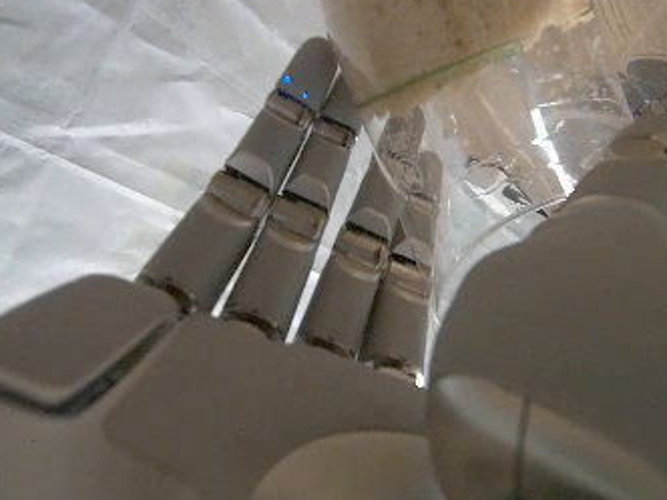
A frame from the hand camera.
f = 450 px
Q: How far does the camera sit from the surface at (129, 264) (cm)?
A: ~57.0 cm
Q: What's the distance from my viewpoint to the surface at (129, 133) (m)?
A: ~0.516 m
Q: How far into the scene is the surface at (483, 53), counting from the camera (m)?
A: ~0.089 m
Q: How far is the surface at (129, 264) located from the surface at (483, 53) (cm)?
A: ~56.2 cm
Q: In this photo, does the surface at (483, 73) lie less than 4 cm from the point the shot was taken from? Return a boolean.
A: false
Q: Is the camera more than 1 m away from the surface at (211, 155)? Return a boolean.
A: false
